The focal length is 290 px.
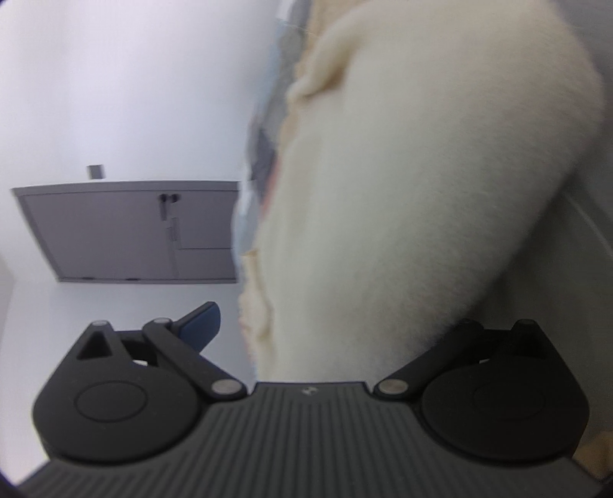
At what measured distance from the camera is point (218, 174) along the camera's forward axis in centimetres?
141.9

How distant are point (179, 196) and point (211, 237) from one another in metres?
0.381

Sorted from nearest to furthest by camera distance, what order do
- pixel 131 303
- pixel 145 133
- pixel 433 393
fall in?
pixel 433 393 → pixel 145 133 → pixel 131 303

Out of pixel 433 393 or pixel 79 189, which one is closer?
pixel 433 393

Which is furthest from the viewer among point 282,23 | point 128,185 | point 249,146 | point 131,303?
point 131,303

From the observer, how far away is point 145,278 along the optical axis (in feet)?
6.197

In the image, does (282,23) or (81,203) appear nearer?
(282,23)

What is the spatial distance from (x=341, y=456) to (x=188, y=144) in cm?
143.7

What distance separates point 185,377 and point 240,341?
197.7 centimetres

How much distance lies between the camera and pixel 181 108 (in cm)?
108.7

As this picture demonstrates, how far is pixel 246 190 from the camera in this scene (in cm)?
88.7

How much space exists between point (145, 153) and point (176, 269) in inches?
37.82

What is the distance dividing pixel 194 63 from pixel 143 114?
0.335 m

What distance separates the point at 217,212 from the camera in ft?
5.286

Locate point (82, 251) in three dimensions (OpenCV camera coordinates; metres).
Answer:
(-1.598, 0.069, 1.511)

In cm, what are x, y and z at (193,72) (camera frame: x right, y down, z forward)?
(-50.2, -71.2, 97.9)

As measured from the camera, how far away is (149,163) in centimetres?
124.6

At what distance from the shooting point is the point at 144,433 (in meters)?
0.038

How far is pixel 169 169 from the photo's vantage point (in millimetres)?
1314

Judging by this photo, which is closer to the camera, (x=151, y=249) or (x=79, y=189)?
(x=79, y=189)

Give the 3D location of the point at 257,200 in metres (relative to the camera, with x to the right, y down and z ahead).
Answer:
(-0.149, -0.110, 0.753)

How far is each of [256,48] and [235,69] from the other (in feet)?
0.430

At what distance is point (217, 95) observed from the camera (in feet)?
3.589
